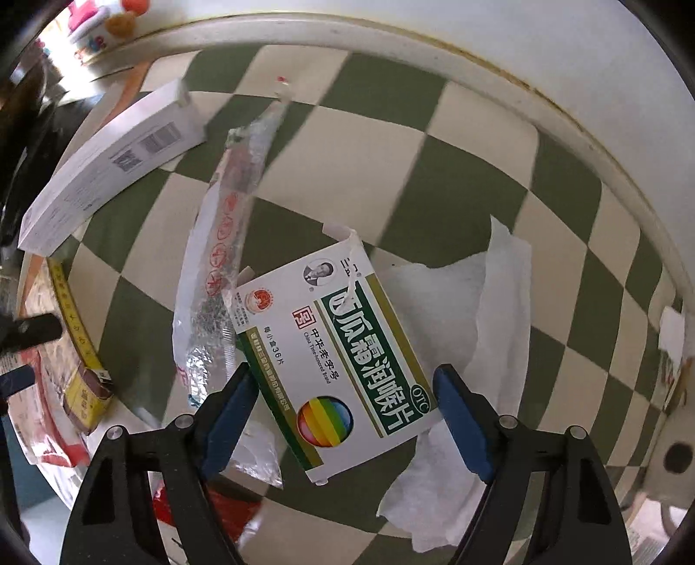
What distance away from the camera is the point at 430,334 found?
12.1 cm

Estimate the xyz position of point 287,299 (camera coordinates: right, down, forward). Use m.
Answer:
(-0.025, 0.002, 0.108)

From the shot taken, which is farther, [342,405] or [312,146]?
[312,146]

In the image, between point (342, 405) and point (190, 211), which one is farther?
point (190, 211)

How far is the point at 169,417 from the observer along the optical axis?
0.119 metres

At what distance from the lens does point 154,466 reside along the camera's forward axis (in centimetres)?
5.0

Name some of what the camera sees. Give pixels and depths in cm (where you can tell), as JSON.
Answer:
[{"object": "white tissue", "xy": [469, 330], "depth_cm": 12.0}, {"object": "yellow box", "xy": [82, 370]}, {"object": "white box", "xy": [108, 165]}]

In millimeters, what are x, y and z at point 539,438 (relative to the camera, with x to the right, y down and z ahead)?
(57, 43, 56)

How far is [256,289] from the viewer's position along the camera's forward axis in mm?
110

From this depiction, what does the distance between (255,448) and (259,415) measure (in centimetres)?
1.9

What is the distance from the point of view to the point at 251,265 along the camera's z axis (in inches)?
4.95

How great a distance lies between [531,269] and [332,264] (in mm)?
117

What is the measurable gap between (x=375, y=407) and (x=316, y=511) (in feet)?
0.294

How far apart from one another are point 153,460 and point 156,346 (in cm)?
9.4

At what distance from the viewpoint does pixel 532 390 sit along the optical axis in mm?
127

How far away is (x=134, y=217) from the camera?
134 mm

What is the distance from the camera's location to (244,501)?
11.7 cm
